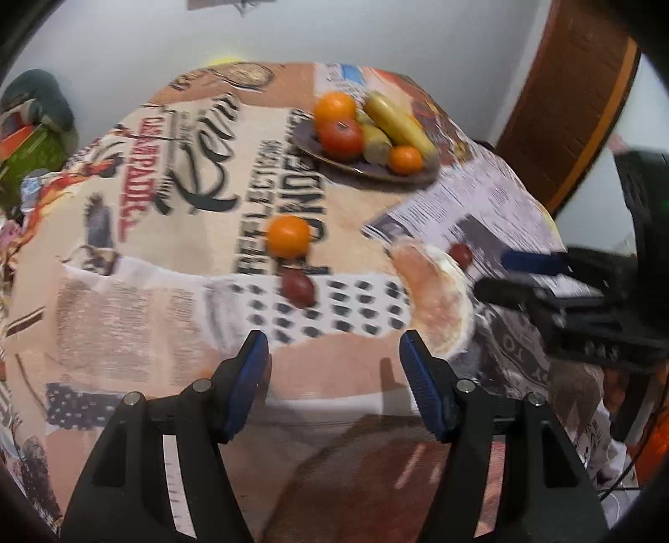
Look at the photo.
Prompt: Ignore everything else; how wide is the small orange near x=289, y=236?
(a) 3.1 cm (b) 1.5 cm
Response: a

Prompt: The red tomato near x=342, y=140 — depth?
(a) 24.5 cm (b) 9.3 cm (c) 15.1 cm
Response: a

